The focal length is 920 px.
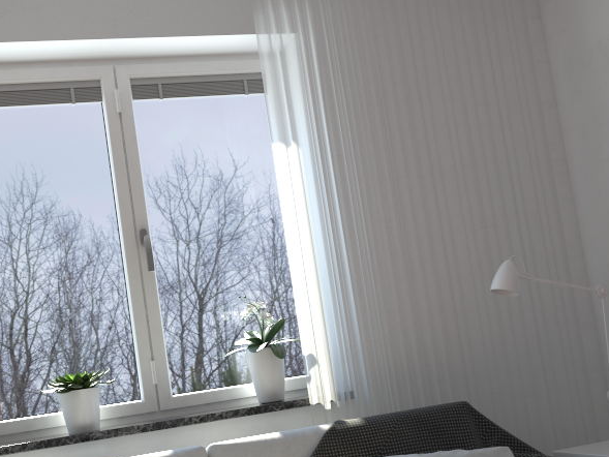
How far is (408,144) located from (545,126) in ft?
2.27

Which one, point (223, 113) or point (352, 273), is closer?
point (352, 273)

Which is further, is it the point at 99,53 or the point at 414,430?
the point at 99,53

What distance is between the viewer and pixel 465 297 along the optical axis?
3.89 meters

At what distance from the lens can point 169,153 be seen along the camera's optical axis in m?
3.90

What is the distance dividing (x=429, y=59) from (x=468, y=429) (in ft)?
5.21

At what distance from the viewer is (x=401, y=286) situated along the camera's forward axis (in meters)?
3.79

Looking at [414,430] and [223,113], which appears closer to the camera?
[414,430]

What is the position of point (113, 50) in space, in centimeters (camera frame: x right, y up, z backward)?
(-78, 73, -376)

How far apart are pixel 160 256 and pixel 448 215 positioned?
3.99 feet

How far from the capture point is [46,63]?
3.76m

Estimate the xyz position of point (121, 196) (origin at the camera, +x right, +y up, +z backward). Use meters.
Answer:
(-0.75, 0.13, -3.75)

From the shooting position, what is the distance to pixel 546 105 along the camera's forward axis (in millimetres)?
4257

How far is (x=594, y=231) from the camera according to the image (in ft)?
13.5

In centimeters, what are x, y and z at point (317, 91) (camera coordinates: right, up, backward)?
(5, 56, -379)

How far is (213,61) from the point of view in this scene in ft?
13.1

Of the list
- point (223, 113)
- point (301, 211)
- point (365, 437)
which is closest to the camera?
point (365, 437)

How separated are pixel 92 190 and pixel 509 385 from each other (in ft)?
6.27

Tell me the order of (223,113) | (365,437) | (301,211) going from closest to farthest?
(365,437)
(301,211)
(223,113)

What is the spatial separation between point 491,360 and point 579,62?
1363 mm

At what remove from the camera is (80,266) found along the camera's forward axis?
3.68m

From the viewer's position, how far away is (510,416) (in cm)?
384

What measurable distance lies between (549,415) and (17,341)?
222cm
